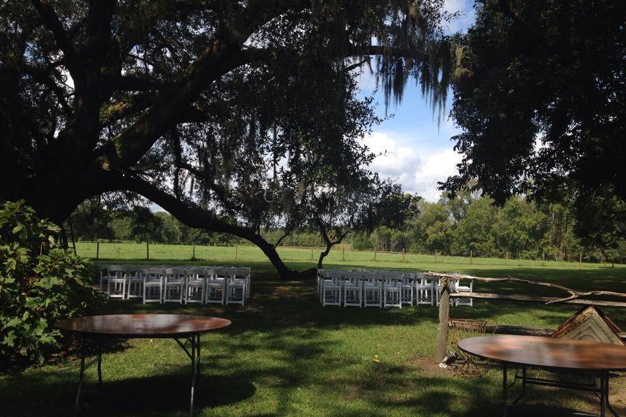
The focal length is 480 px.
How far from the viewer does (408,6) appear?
26.7 feet

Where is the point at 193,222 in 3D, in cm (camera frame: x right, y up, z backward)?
(-317, -37, -1270)

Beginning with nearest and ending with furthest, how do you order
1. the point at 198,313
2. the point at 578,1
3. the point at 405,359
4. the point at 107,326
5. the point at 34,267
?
the point at 107,326
the point at 34,267
the point at 405,359
the point at 198,313
the point at 578,1

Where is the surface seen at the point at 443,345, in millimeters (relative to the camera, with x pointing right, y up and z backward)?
(1665, -1748, -6066)

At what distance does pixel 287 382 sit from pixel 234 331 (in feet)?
9.86

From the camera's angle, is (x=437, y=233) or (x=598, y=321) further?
(x=437, y=233)

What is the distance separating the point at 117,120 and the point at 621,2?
13.0 metres

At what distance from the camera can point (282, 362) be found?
6.04 m

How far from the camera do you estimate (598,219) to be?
1992 cm

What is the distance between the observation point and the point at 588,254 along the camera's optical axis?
181 ft

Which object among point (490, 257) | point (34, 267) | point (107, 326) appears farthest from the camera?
point (490, 257)

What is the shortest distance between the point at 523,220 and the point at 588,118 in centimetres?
5757

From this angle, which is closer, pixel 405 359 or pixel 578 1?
pixel 405 359

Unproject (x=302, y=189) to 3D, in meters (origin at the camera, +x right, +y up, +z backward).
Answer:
(-0.21, 0.36, -9.11)

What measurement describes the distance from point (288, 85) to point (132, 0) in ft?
11.5

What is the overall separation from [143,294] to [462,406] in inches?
313

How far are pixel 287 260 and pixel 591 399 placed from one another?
3624cm

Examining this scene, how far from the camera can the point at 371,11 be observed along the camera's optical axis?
8336 millimetres

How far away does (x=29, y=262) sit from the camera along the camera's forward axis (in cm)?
534

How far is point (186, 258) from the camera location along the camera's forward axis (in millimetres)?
36188

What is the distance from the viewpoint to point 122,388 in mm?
4855

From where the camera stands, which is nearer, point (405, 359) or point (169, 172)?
point (405, 359)

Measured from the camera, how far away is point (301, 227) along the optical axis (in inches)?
670
